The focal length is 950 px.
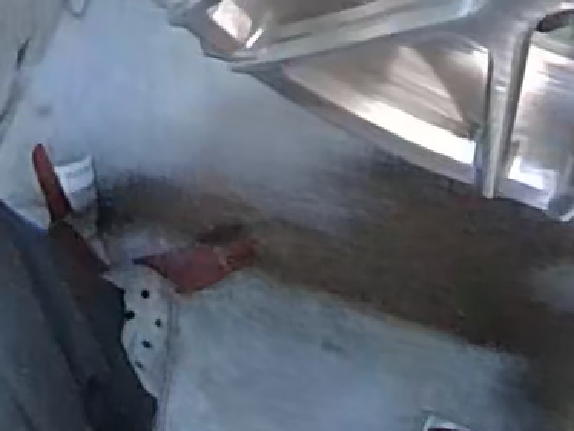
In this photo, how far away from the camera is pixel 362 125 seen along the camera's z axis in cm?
54.9

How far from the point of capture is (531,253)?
98.5 cm

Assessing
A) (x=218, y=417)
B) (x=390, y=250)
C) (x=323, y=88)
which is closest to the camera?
(x=323, y=88)

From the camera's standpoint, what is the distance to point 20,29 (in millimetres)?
979

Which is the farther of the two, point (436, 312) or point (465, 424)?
point (436, 312)

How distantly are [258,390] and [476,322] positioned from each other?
254mm

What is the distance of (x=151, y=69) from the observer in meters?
1.009

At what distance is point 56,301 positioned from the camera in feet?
1.752

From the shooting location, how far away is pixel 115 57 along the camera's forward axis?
102.2 cm

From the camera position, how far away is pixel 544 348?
975 mm

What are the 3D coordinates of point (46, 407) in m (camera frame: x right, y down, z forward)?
(-0.127, 0.102, 0.503)

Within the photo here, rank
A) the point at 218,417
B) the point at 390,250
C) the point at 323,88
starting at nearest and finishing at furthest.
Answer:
the point at 323,88 < the point at 218,417 < the point at 390,250

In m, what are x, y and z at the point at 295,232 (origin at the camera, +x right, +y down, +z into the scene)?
(0.009, 0.018, 0.991)

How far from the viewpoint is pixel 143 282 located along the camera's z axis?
2.992ft

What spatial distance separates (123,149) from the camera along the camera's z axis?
989 millimetres

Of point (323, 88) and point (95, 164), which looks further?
point (95, 164)

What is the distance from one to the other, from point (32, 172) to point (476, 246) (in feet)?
1.543

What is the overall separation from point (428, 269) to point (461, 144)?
0.486 meters

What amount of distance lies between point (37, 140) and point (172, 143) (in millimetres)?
143

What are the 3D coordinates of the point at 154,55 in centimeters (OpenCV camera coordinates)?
(-14.2, -17.0, 101.1)

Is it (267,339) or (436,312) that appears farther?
(436,312)

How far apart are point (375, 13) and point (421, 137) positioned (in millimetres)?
102

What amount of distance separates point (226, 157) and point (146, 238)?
11.6 centimetres
